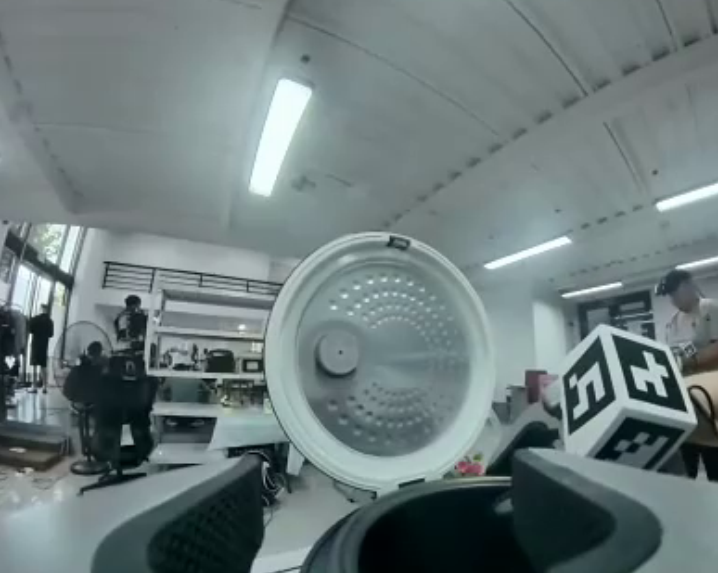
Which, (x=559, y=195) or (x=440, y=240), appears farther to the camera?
(x=440, y=240)

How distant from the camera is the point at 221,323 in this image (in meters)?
3.293

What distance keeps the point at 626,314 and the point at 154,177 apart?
285.52 inches

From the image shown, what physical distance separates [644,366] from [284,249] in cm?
395.9

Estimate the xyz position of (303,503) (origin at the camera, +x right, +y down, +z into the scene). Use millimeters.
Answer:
(-493, 1722, 1851)

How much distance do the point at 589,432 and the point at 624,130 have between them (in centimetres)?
282.5

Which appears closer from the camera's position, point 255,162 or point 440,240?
point 255,162

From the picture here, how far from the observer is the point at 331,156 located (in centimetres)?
240.8

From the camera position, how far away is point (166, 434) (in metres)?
2.700

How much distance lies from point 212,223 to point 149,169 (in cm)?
106.7

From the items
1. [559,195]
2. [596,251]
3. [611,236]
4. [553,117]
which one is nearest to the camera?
[553,117]

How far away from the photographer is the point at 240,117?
6.127 ft

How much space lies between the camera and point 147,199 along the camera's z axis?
2675 mm

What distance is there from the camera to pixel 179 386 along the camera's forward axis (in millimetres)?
3182

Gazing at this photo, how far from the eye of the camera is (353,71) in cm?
159.7

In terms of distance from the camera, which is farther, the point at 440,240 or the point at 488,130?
the point at 440,240

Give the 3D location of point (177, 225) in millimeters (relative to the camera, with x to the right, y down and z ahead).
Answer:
(-2191, -774, 3137)

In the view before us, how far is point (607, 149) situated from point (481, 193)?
1.302 m

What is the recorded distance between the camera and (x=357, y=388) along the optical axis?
0.843 ft

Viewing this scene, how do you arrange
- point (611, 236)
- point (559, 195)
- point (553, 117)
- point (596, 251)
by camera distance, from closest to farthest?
point (553, 117) → point (559, 195) → point (611, 236) → point (596, 251)

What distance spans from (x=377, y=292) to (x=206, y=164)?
2678 mm

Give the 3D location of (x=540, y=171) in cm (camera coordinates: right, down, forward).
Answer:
(169.9, -115.7, 229.6)

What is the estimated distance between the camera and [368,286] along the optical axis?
0.964 feet
